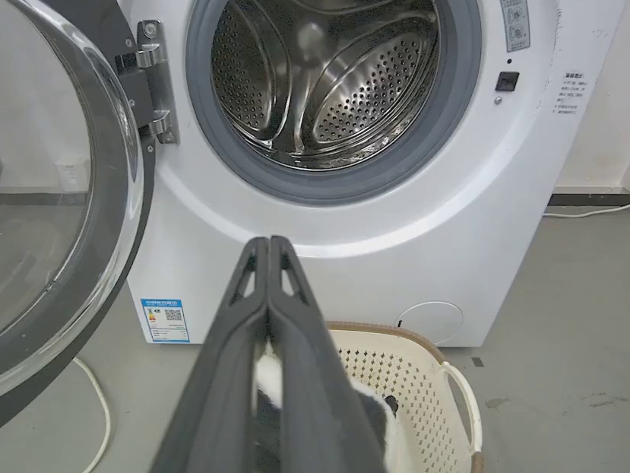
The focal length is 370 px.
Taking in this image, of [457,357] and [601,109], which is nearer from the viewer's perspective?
[457,357]

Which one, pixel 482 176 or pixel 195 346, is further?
pixel 195 346

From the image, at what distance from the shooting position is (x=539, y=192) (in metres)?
0.510

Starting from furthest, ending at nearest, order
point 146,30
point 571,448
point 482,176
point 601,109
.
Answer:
point 601,109
point 571,448
point 482,176
point 146,30

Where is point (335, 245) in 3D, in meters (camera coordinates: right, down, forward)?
(0.029, 0.013, 0.559)

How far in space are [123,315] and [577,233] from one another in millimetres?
1163

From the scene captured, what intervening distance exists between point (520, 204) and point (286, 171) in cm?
31.8

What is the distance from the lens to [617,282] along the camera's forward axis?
90.4cm

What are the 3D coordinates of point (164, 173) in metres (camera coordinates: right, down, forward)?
(-0.199, -0.083, 0.474)

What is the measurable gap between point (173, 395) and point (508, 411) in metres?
0.546

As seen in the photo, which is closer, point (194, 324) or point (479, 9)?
point (479, 9)

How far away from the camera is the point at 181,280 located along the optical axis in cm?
56.6

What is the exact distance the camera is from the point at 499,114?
1.532 feet

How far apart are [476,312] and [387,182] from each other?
0.952 feet

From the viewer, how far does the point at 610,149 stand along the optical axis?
108.6 cm

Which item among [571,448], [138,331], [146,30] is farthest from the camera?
[138,331]

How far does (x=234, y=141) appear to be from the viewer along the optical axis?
469 millimetres

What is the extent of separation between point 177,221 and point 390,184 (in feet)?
0.976

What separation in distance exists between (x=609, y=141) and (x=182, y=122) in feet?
3.809

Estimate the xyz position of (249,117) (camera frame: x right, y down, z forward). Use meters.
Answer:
(-0.144, -0.260, 0.800)

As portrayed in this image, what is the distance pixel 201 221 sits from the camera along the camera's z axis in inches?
19.95

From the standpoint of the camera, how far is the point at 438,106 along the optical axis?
18.43 inches

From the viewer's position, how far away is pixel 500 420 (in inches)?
24.39
